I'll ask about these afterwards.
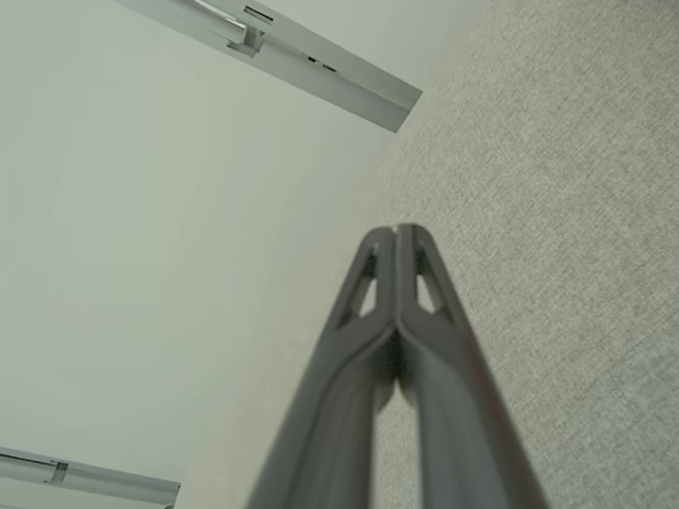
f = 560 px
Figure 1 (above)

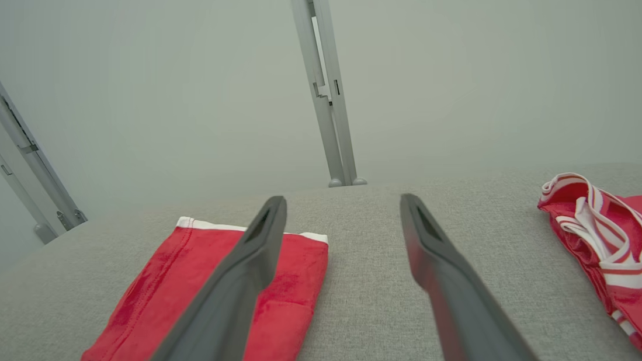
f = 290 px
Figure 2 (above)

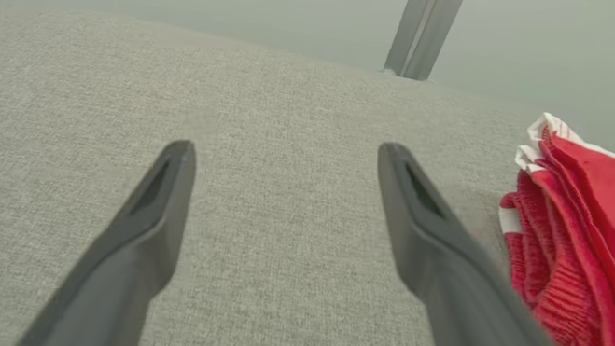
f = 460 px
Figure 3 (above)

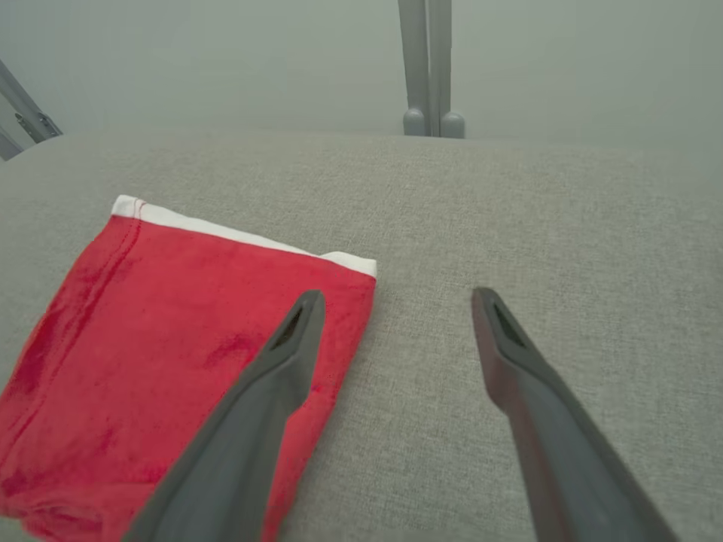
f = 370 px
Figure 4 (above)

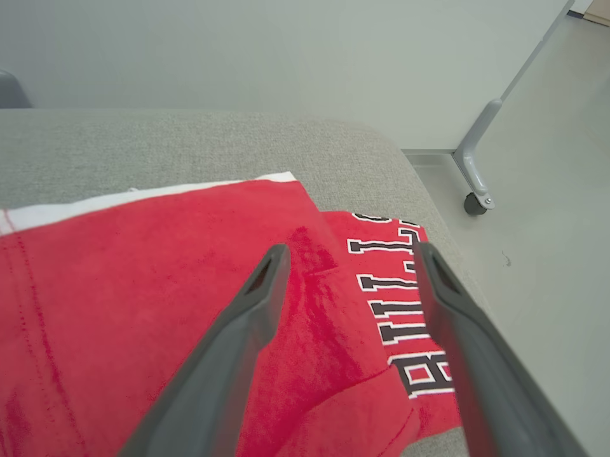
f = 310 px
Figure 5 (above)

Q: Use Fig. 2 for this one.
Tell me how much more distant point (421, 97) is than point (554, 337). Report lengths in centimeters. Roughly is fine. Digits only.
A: 46
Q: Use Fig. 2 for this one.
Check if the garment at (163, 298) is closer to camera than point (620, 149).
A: Yes.
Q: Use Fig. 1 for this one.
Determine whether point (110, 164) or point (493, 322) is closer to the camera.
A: point (493, 322)
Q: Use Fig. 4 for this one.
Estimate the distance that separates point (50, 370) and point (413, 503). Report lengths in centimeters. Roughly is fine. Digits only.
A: 19
